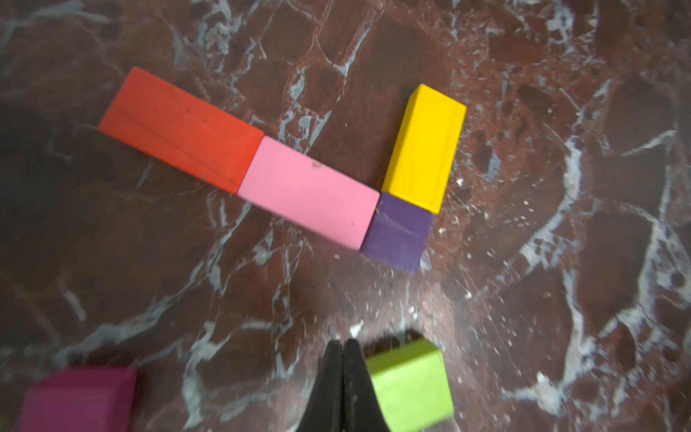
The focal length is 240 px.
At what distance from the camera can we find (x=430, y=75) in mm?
147

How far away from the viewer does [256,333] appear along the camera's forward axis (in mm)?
117

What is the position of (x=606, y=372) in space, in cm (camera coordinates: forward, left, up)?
(15.3, -16.8, -9.3)

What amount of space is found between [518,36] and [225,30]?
0.602 feet

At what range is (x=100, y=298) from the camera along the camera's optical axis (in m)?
0.11

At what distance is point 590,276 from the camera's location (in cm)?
15.7

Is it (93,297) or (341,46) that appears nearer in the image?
(93,297)

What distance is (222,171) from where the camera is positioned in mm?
106

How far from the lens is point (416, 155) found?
12.5cm

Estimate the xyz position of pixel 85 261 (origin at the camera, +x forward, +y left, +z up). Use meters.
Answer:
(0.106, 0.114, -0.019)

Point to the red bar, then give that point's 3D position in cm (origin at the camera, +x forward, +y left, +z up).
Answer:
(179, 127), at (10.4, 7.0, 3.6)

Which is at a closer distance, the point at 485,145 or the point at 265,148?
the point at 265,148

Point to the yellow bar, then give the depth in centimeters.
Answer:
(424, 146), 12.6 centimeters

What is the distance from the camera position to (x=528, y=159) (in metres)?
0.15

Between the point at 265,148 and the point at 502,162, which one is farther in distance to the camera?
the point at 502,162

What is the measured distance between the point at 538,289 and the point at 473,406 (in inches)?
2.97

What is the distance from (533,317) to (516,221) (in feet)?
0.18

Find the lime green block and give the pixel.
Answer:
[409,385]

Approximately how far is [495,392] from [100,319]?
0.20 metres

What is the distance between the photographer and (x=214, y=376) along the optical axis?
0.11m
